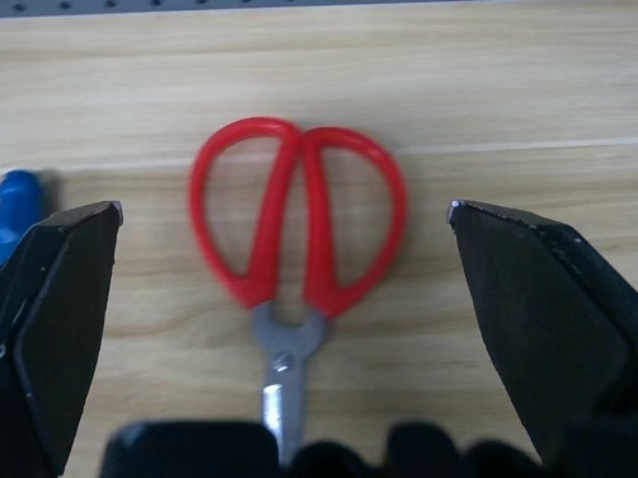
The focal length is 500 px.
The real-world width of the handle @ [253, 287] is close to 3.9 cm.
